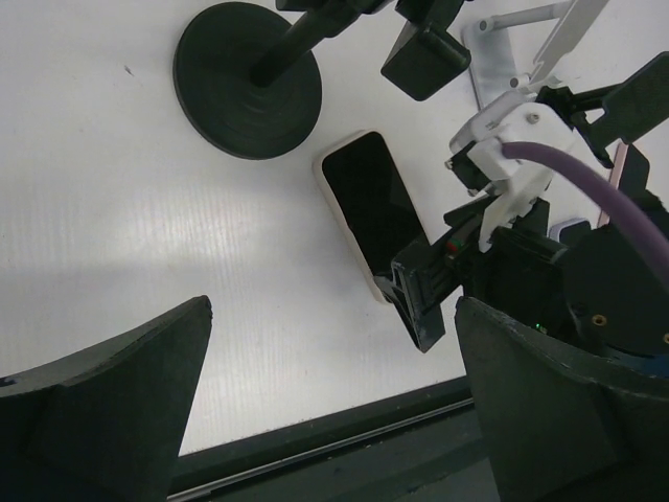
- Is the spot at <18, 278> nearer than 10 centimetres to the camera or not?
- nope
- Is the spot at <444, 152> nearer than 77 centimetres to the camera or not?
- yep
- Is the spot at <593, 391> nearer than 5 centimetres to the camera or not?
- nope
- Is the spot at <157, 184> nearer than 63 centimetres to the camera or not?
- yep
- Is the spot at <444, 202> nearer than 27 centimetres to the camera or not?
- nope
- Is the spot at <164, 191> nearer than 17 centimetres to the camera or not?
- nope
